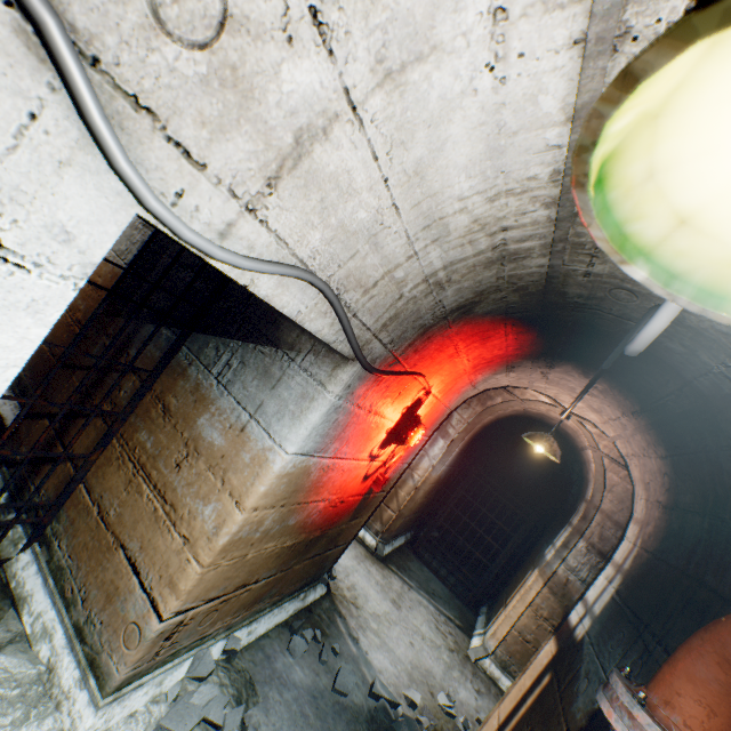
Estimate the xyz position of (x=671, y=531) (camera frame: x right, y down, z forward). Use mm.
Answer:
(1835, 998, 2195)

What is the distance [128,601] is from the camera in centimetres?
179

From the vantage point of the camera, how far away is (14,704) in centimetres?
160

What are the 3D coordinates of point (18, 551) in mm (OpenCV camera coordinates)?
(-1982, 1061, 2090)

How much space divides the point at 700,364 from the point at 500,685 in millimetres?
4674

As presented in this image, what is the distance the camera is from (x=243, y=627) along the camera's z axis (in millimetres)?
2582

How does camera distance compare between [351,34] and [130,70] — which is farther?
[351,34]

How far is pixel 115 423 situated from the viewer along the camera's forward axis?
206cm

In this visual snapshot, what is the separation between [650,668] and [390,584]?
3635 mm

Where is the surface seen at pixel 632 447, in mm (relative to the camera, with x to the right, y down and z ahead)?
(2162, 662, 2963)

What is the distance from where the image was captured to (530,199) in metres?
1.18

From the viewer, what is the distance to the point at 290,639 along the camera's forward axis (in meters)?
2.92

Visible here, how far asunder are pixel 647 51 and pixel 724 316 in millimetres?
425

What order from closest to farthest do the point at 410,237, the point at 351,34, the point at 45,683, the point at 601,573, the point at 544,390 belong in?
1. the point at 351,34
2. the point at 410,237
3. the point at 45,683
4. the point at 601,573
5. the point at 544,390

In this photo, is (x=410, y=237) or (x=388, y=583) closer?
(x=410, y=237)

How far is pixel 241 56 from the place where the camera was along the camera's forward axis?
0.63 m

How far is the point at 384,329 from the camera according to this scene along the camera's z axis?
163cm

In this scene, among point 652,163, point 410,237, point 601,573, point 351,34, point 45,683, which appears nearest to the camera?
point 652,163

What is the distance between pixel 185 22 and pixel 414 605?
18.4ft

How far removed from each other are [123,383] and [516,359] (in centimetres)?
273

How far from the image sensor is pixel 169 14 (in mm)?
547

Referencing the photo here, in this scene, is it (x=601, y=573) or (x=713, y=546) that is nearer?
(x=713, y=546)

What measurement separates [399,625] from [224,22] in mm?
4998
